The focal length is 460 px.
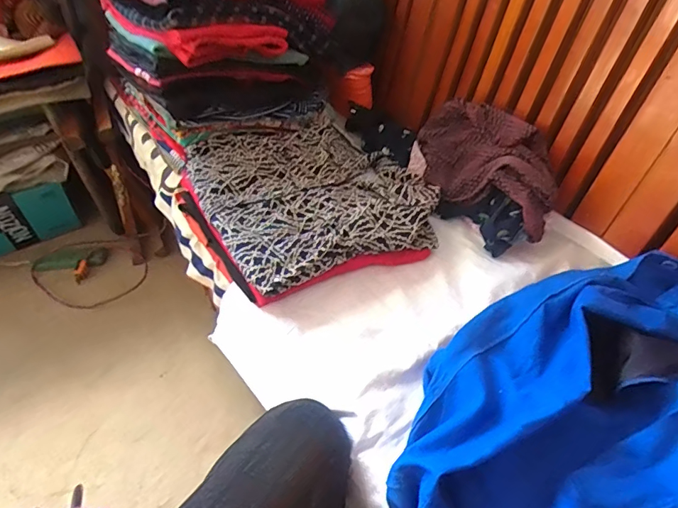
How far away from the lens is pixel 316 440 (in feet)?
1.417

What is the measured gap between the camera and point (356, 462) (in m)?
0.472

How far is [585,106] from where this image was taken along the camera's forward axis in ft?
2.197

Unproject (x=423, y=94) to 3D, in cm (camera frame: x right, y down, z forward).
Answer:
(16.9, -32.0, 91.2)

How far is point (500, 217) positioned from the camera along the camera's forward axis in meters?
0.662

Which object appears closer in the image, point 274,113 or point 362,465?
point 362,465

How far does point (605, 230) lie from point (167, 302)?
0.911 metres

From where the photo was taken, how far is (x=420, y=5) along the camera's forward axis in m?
0.864

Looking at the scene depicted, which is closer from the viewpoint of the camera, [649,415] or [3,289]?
[649,415]

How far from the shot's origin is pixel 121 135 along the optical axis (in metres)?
0.975

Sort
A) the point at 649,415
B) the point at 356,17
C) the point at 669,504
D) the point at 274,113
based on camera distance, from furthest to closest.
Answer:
the point at 356,17 > the point at 274,113 > the point at 649,415 > the point at 669,504

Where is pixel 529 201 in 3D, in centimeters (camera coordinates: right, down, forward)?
(27.2, -7.4, 65.0)

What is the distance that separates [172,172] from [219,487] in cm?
55.5

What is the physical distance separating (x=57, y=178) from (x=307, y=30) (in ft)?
2.500

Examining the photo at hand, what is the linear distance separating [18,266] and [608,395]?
125.2 centimetres

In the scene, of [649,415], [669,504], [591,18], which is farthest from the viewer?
[591,18]

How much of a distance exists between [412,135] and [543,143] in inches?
9.34

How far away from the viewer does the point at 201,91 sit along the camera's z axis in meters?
0.714

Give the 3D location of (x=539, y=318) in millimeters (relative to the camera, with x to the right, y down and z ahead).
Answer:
(242, 79, 551)

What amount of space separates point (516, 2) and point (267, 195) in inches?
19.58

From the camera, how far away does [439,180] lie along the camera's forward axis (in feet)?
2.457

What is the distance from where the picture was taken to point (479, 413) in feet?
1.505
